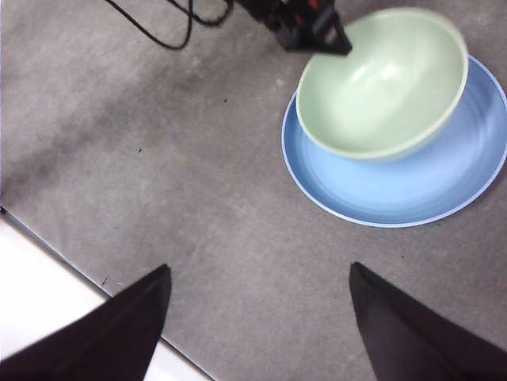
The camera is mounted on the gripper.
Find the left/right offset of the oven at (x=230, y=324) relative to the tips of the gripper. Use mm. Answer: No oven in this image.
How far in front of the tool tip does the bowl at (x=380, y=79) sit along the approach axis, ignoring sideways offset? Use mm. Answer: 257 millimeters.
